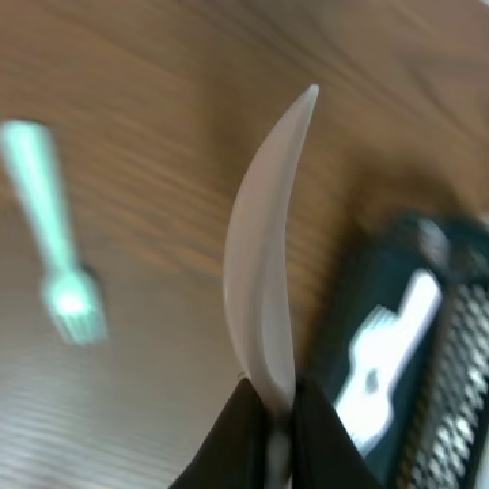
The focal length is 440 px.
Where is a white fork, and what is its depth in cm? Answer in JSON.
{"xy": [69, 291], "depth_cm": 30.9}
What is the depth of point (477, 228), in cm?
30.3
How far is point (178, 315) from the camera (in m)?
0.33
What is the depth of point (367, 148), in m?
0.38
